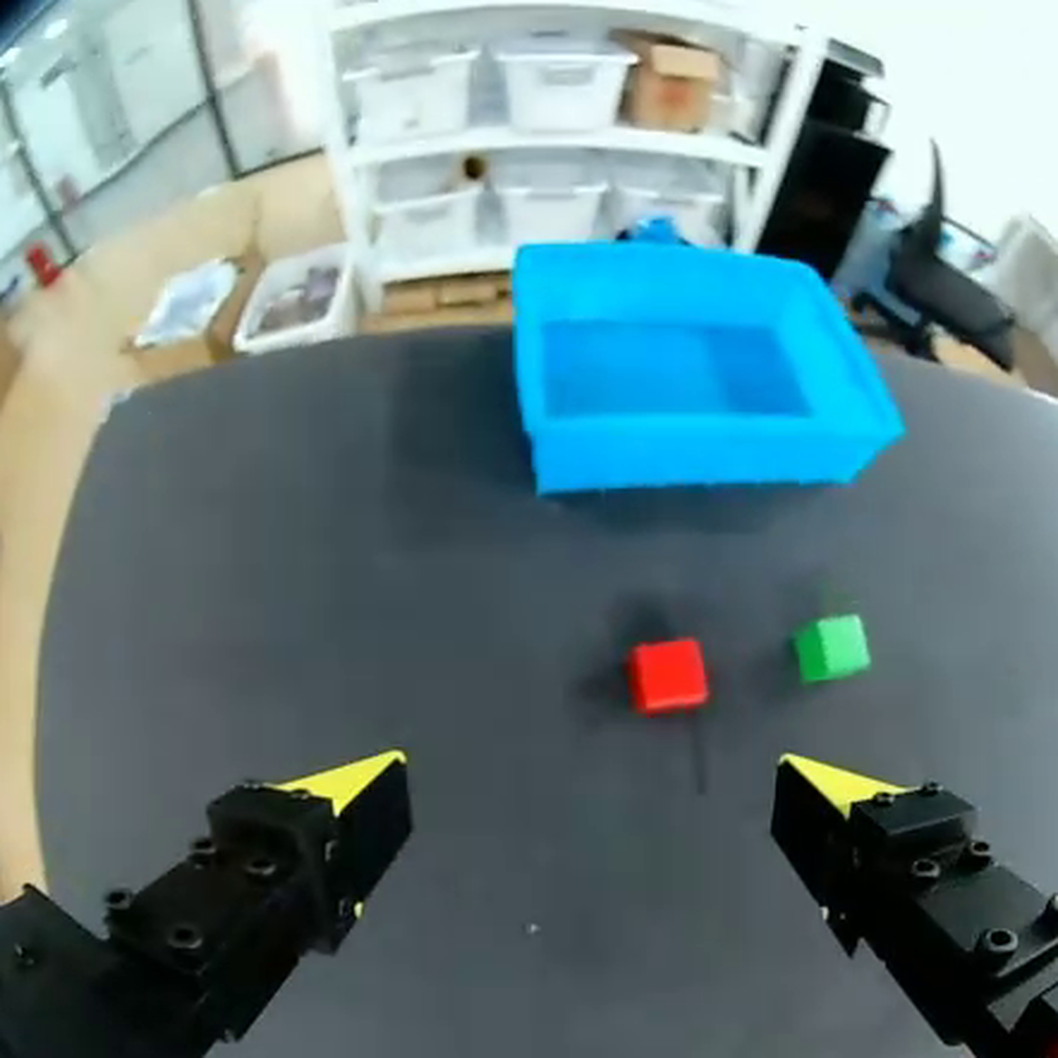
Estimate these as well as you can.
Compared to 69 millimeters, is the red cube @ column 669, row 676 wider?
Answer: No.
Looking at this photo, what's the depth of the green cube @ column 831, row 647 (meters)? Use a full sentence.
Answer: The green cube @ column 831, row 647 sits 0.252 meters from the camera.
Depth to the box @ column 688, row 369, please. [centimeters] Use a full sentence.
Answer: The box @ column 688, row 369 lies at roughly 34.6 centimeters from the camera.
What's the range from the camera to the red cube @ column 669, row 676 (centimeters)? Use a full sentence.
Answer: Seen from the camera, the red cube @ column 669, row 676 lies at a depth of 23.8 centimeters.
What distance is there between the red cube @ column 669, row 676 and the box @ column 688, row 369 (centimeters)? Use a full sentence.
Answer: The Euclidean distance from the red cube @ column 669, row 676 to the box @ column 688, row 369 measures 23.0 centimeters.
